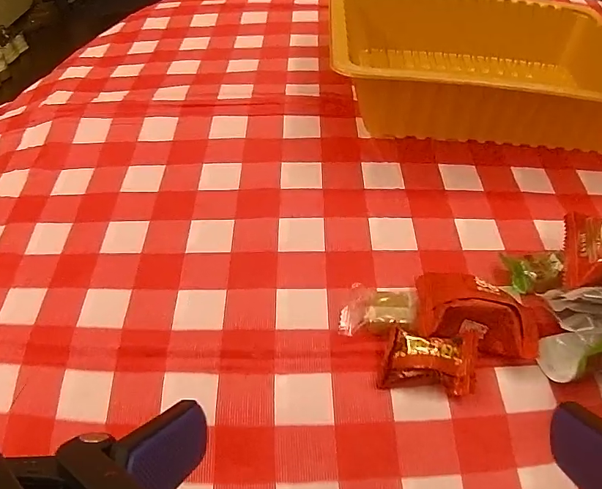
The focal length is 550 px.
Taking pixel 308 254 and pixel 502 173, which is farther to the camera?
pixel 502 173

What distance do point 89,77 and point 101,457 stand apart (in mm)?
457

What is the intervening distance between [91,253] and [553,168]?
1.067 feet

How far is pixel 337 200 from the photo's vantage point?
0.346 meters

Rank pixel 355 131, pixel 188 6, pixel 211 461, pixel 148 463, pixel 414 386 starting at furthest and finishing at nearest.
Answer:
pixel 188 6, pixel 355 131, pixel 414 386, pixel 211 461, pixel 148 463

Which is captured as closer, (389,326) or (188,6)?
(389,326)

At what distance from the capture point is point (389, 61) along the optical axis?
0.482 meters

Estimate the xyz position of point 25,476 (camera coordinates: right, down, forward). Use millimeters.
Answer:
(-52, 41, 85)

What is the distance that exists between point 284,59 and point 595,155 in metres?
0.284

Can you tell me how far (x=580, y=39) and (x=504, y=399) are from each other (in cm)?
40.2

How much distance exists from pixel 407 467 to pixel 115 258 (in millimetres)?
203

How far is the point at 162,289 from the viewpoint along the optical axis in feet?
0.975

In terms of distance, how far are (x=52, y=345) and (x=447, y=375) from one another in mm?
205

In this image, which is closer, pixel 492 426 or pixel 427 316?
pixel 492 426

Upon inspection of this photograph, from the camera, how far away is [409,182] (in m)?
0.359

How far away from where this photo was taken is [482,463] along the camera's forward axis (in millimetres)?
221

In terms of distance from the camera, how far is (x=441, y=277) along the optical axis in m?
0.281

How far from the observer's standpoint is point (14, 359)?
0.262 metres

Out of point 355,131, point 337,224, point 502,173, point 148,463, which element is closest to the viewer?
point 148,463

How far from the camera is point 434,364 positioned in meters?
0.242

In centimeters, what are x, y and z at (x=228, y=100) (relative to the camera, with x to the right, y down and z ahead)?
(-5.9, -11.4, 42.4)

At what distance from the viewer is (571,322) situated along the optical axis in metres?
0.249

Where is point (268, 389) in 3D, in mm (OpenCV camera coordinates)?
(-16, 68, 253)
